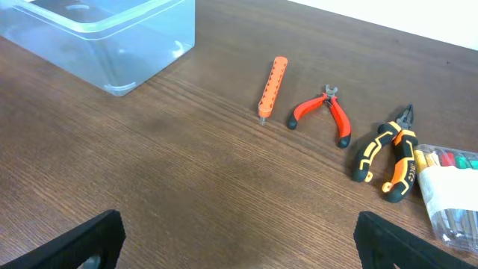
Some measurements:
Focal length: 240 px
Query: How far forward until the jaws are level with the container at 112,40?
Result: About 20.6 centimeters along the axis.
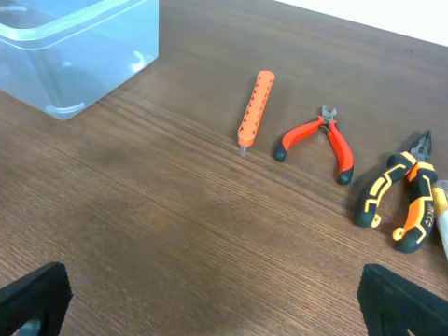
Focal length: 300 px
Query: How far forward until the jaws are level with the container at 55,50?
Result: About 20.5 centimeters along the axis.
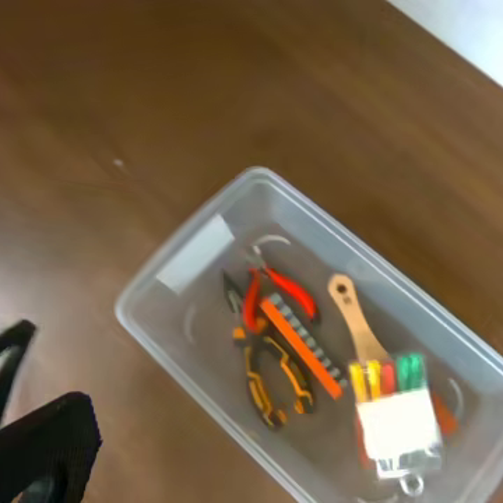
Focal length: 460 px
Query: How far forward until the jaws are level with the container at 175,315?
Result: About 33.1 centimeters along the axis.
